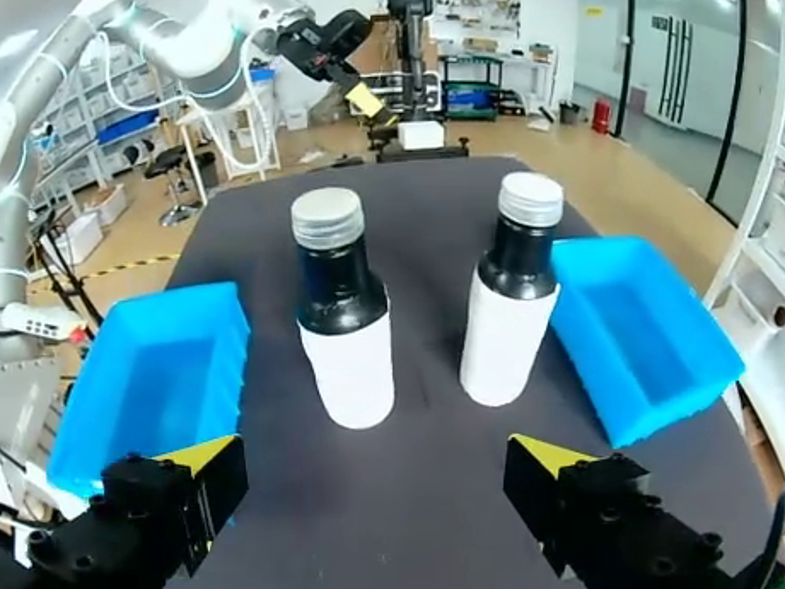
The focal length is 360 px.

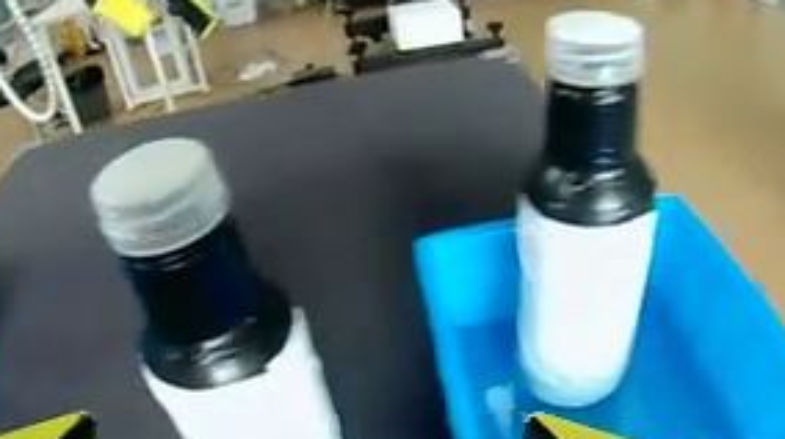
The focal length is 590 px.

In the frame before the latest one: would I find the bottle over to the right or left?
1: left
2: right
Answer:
2
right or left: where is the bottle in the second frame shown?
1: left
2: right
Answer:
1
